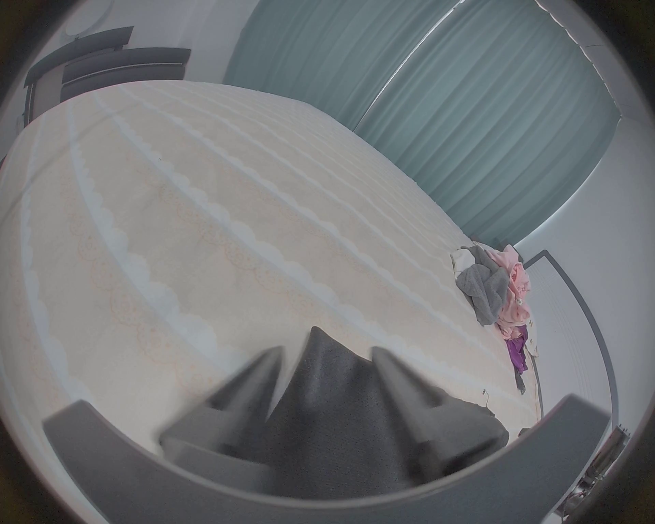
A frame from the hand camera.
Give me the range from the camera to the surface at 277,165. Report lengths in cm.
Roughly 22.1 centimetres.
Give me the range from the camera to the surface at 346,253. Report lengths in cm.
Roughly 18.5 centimetres.
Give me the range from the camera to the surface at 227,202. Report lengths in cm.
Roughly 14.2 centimetres.
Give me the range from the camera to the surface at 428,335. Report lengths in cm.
Roughly 18.2 centimetres.
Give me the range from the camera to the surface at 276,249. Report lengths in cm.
Roughly 14.2 centimetres.
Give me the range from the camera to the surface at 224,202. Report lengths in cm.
Roughly 14.0 centimetres.
